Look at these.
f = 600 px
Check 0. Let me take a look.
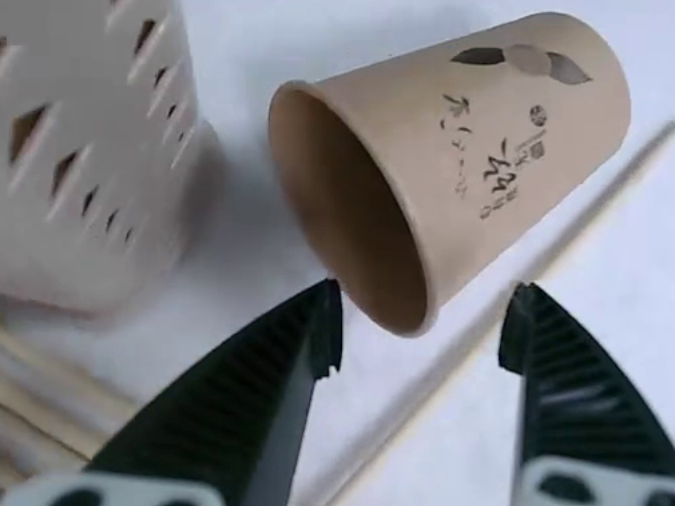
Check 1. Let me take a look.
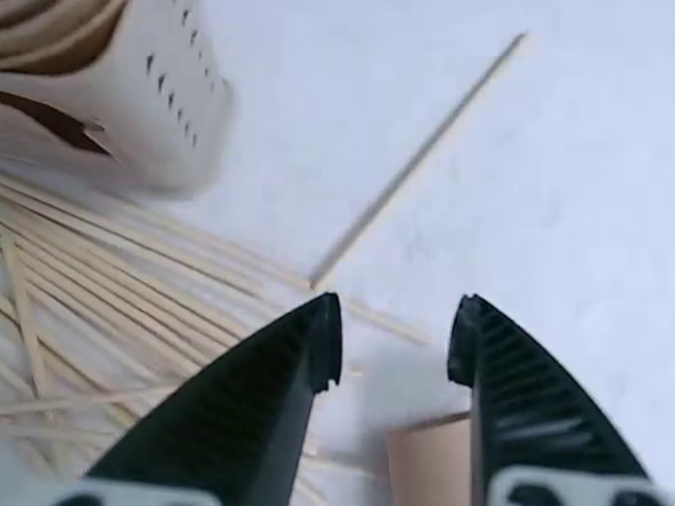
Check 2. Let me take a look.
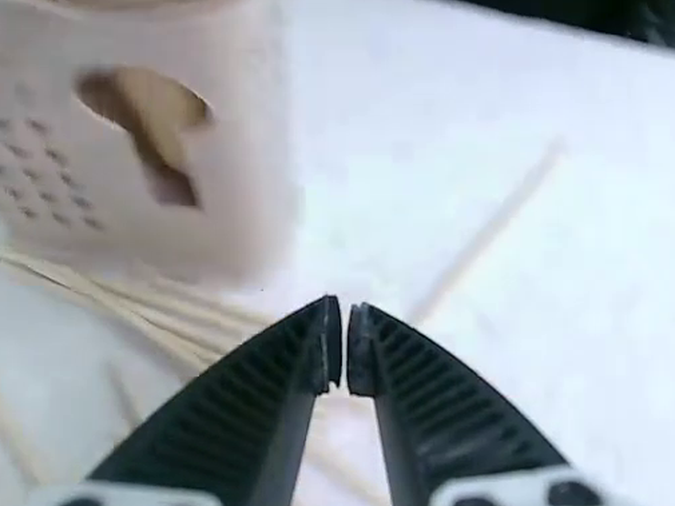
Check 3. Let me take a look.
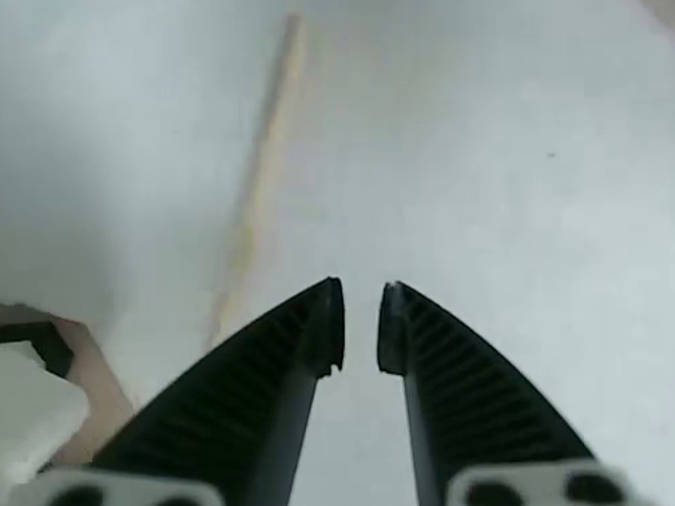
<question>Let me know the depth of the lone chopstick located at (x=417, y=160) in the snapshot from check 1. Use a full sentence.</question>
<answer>The distance between the lens and the lone chopstick located at (x=417, y=160) in the snapshot from check 1 is 323 mm.</answer>
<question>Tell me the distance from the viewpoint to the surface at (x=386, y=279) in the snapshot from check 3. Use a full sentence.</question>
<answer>The distance from the camera to the surface at (x=386, y=279) in the snapshot from check 3 is 173 mm.</answer>
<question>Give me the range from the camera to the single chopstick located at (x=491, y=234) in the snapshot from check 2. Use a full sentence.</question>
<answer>The single chopstick located at (x=491, y=234) in the snapshot from check 2 sits 308 mm from the camera.</answer>
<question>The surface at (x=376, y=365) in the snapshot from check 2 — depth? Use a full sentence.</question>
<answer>The camera depth at the surface at (x=376, y=365) in the snapshot from check 2 is 116 mm.</answer>
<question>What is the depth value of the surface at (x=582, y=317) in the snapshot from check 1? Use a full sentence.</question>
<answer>The z-distance from the camera to the surface at (x=582, y=317) in the snapshot from check 1 is 315 mm.</answer>
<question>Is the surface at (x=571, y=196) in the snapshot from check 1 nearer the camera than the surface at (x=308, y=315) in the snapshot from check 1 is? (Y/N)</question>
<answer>N</answer>
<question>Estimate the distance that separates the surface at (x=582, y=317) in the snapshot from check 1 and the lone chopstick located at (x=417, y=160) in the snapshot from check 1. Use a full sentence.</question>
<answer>In the real scene, the surface at (x=582, y=317) in the snapshot from check 1 and the lone chopstick located at (x=417, y=160) in the snapshot from check 1 are separated by 121 mm, point to point.</answer>
